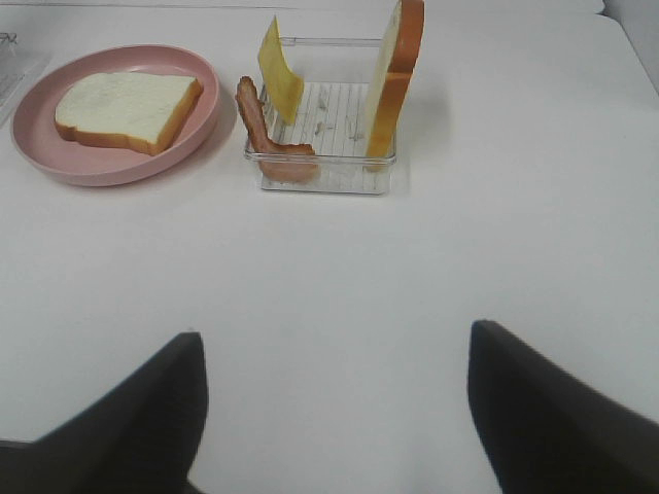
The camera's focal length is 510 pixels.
Depth to pixel (271, 85), please.
A: 0.509 metres B: 0.889 metres C: 1.555 metres
Answer: A
Any idea how far pixel (271, 85) is from pixel (489, 121)?
A: 0.123 metres B: 0.226 metres
Answer: B
how far is pixel (221, 218) from pixel (574, 130) in real life
A: 0.169 metres B: 0.038 metres C: 0.080 metres D: 0.358 metres
Answer: D
What's the distance to pixel (122, 415) from the camera position?
A: 0.056 metres B: 0.174 metres C: 0.082 metres D: 0.119 metres
Answer: C
How far from the camera would you say pixel (489, 121) is?
A: 0.783 metres B: 0.534 metres
Answer: B
